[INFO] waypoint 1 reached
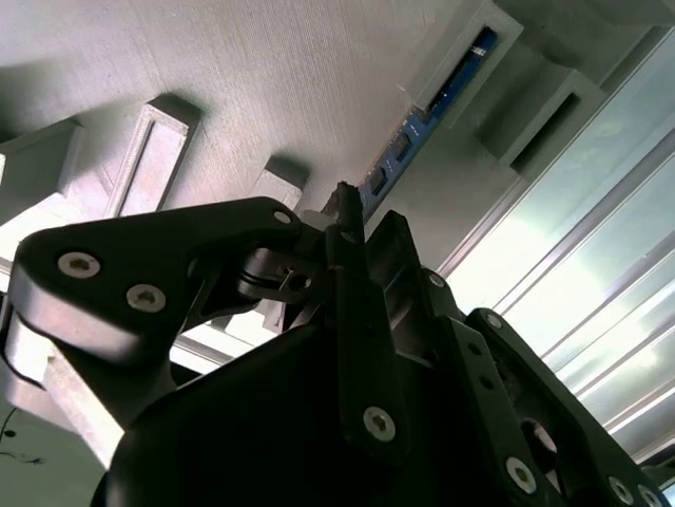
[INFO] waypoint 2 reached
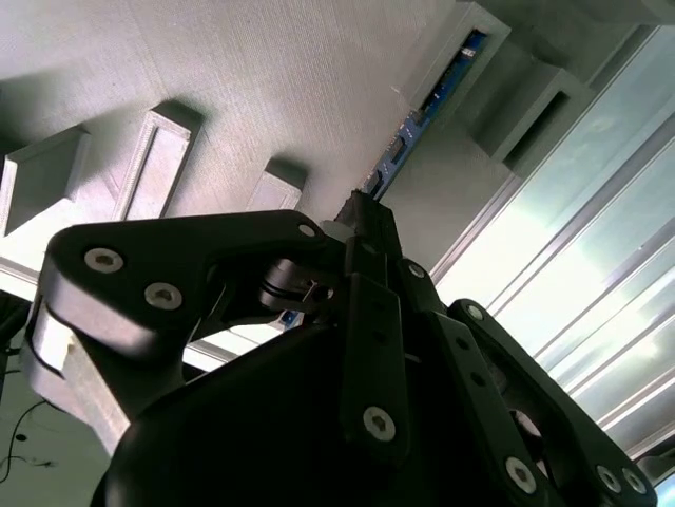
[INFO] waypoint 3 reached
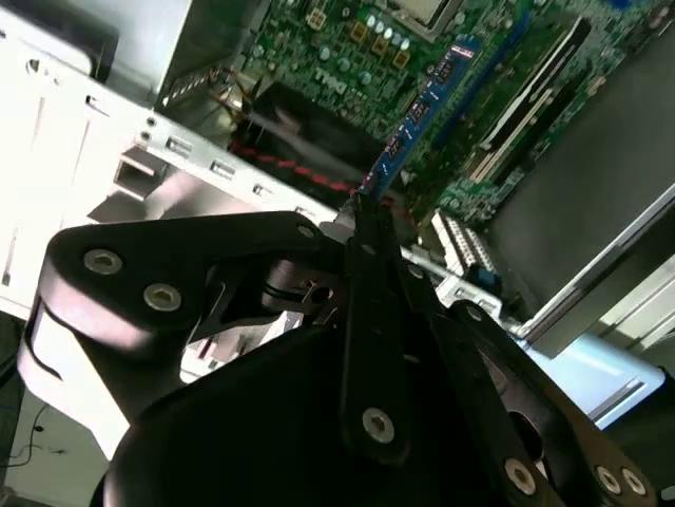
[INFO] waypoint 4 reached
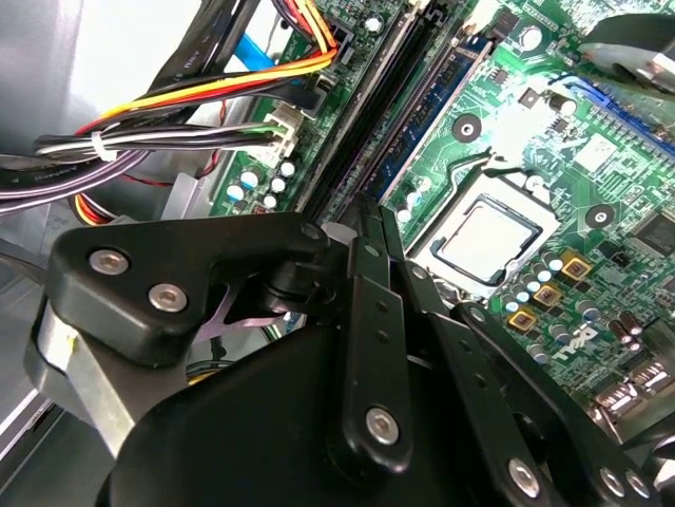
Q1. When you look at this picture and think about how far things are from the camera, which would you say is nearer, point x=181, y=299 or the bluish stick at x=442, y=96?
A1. point x=181, y=299

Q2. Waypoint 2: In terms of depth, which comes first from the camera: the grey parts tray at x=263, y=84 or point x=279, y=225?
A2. point x=279, y=225

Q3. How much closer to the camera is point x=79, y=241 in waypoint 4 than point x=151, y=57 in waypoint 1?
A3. 7.5 cm

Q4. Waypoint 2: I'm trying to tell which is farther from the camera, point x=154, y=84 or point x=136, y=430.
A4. point x=154, y=84

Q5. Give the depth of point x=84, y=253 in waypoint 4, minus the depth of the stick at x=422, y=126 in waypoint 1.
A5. -6.8 cm

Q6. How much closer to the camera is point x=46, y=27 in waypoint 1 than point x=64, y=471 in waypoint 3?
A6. 168.4 cm

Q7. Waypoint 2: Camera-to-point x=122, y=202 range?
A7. 17.1 cm

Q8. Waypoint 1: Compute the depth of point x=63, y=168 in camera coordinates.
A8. 17.0 cm

